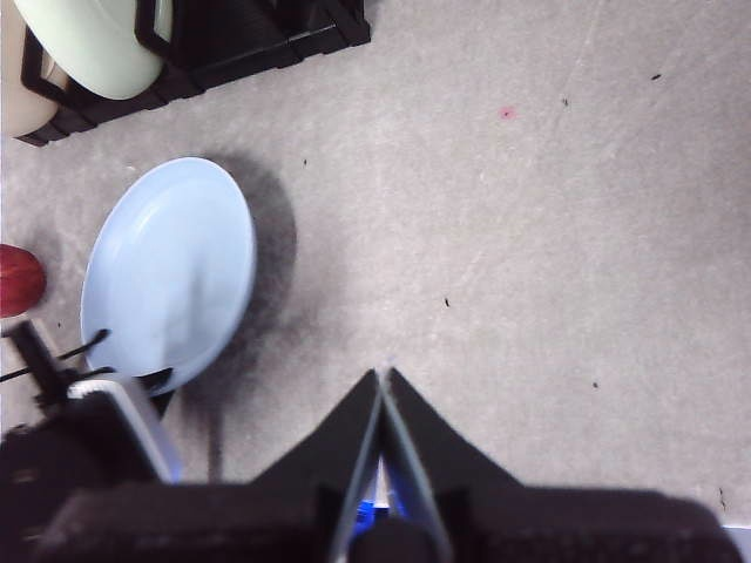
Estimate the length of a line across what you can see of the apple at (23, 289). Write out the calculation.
True span ≈ 5.9 cm
Opposite edges: (23, 250), (23, 312)
Span in pixels = 312 - 250 = 62 px
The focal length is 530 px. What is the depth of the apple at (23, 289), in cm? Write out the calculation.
Distance from the camera = focal length · true span / span in pixels = 530 · 5.9 / 62 = 50.4 cm
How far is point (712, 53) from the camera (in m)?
0.30
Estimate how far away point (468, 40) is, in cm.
37.1
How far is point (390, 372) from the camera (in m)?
0.36
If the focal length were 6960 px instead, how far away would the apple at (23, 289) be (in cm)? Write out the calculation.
Distance from the camera = focal length · true span / span in pixels = 6960 · 5.9 / 62 = 662.3 cm
